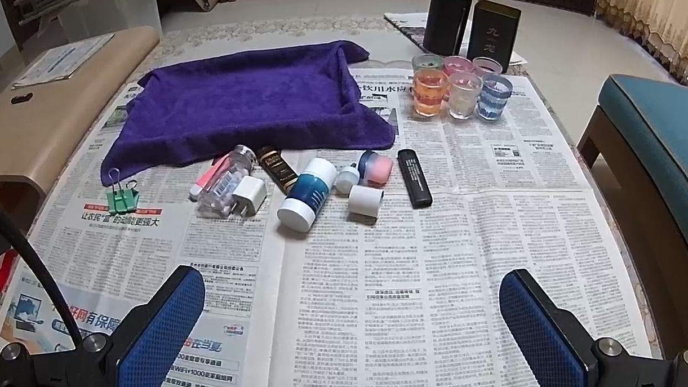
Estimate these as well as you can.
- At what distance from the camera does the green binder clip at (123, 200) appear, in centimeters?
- Maybe 35.2 centimeters.
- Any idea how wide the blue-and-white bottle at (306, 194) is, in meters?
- Something like 0.036 meters.
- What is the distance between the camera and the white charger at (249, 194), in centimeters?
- 34.6 centimeters or so.
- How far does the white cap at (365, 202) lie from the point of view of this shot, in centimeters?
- Close to 34.1 centimeters.
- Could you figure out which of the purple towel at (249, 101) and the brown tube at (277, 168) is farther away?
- I think the purple towel.
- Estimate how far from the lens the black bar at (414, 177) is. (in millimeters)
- It's 380 millimeters away.
